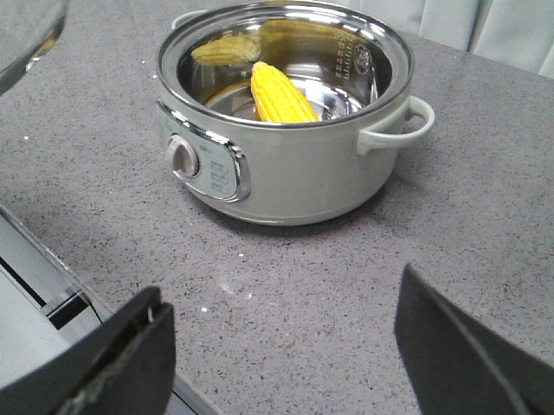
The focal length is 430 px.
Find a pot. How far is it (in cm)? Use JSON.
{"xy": [268, 173], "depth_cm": 34.9}
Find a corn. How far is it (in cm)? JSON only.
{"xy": [281, 103], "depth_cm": 41.8}
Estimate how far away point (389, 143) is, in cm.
33.3
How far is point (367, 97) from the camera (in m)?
0.456
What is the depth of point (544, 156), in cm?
50.4
